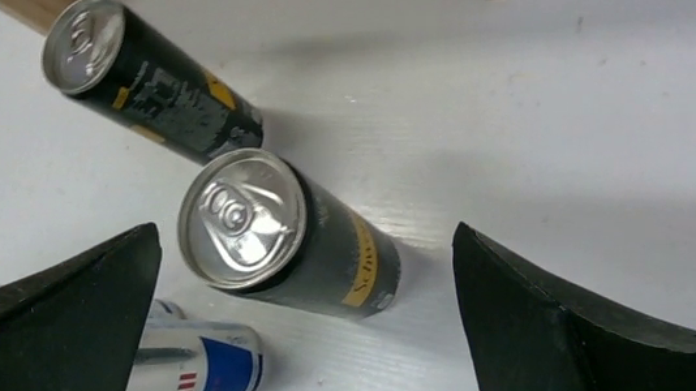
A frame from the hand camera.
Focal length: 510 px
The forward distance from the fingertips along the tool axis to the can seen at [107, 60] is 11.6 centimeters.
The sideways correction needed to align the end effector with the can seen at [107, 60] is 9.8 centimeters left.
